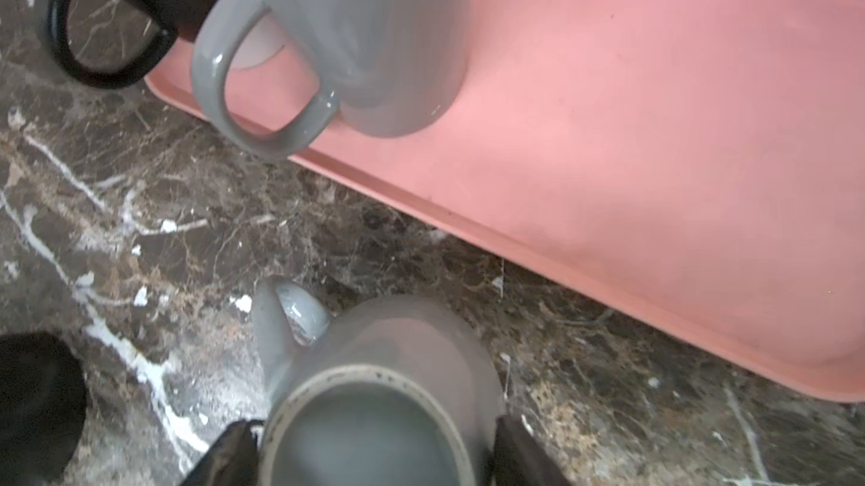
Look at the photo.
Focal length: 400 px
Across the image, toward the pink tray seen at (688, 144), which way does the mug seen at (384, 393) need to go? Left or right?
right

Which way must the pink tray seen at (688, 144) move to reach the handle seen at (241, 7), left or right?
left

Relative to the handle seen at (241, 7), is the pink tray seen at (688, 144) farther from or closer to the camera?
farther

Looking at the picture, is the mug seen at (384, 393) down or up from the pink tray seen at (688, 144)? Just say which.
down

From the pink tray seen at (688, 144), which vertical direction in the image leads to the handle seen at (241, 7)? Say up or down.
up

